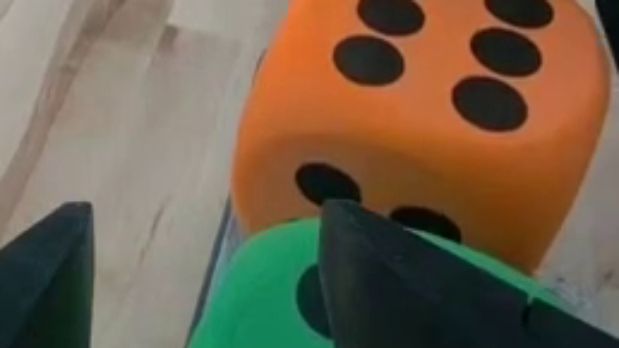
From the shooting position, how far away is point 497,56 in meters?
0.200

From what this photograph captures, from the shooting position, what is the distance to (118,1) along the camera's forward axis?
0.426 meters

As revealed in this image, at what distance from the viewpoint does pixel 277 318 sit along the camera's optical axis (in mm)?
150

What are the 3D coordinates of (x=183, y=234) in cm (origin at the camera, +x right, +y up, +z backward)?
(-5.6, -2.7, -34.5)

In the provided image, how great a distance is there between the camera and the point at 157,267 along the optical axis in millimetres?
333

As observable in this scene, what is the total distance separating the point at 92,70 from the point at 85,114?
0.030m

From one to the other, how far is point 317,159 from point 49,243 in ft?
0.362

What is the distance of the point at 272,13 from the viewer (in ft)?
1.437

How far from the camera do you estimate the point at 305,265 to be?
15.7 centimetres

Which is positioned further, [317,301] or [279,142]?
[279,142]

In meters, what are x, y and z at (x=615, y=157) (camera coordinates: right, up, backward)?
(0.143, 0.010, -0.414)

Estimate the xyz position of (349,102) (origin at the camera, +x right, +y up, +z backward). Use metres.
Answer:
(0.008, 0.017, -0.186)

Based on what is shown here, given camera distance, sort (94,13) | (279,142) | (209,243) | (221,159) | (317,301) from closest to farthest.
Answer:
1. (317,301)
2. (279,142)
3. (209,243)
4. (221,159)
5. (94,13)

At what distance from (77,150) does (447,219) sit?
22.0 centimetres

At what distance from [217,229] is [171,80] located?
9.1cm

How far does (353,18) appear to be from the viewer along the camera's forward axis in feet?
0.661

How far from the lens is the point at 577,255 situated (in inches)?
14.78

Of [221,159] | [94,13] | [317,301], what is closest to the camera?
[317,301]

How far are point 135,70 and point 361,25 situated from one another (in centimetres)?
22.3

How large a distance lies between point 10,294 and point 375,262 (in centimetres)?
4.0

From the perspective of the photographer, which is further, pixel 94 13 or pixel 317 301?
pixel 94 13

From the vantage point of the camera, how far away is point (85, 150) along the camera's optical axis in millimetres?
361
